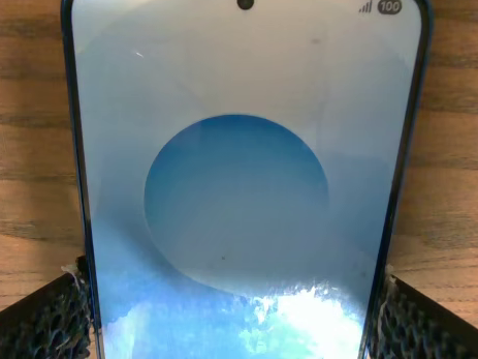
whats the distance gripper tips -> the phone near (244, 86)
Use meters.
around 0.058 meters
